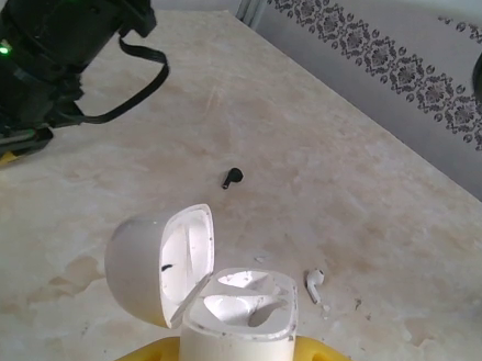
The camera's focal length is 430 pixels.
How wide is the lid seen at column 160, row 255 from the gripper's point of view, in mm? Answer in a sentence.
The width across the lid seen at column 160, row 255 works out to 21 mm.

